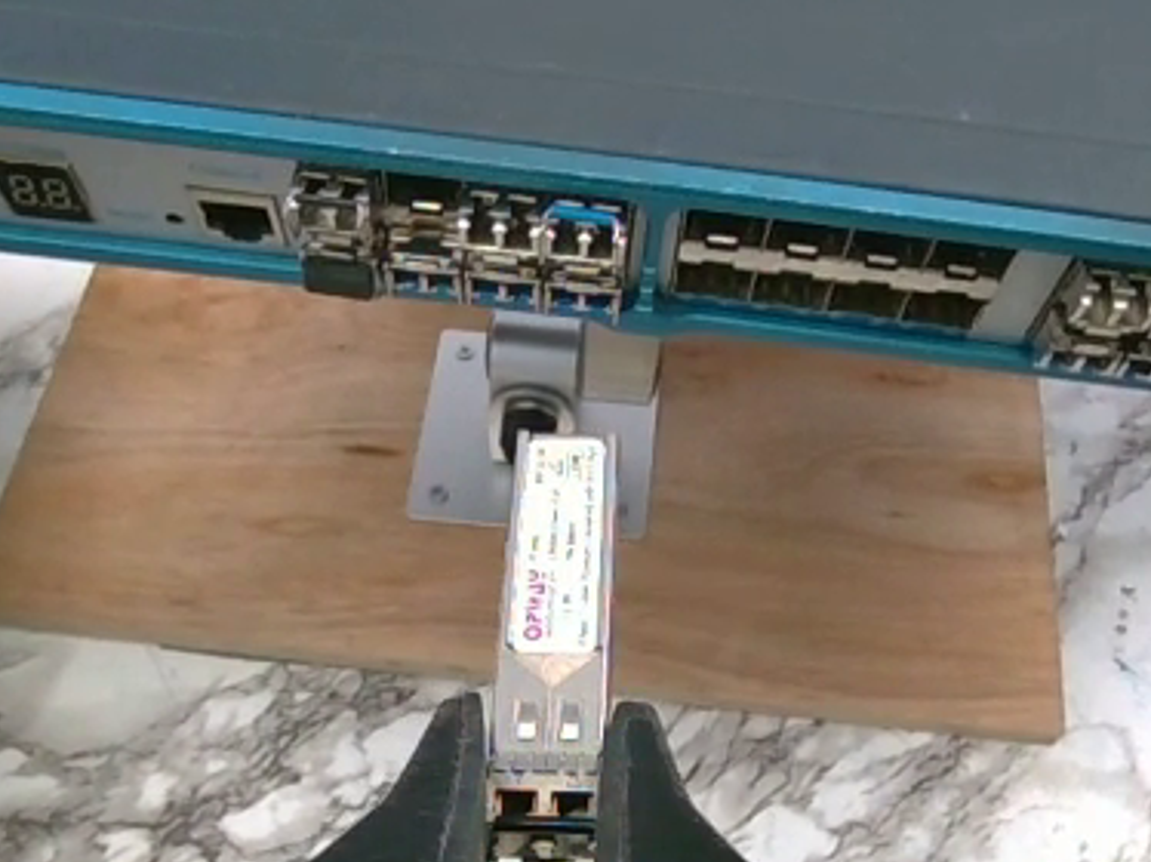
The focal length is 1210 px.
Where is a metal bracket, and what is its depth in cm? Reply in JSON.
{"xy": [586, 380], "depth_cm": 46.2}
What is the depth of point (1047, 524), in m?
0.51
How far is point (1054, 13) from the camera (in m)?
0.22
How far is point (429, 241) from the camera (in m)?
0.21
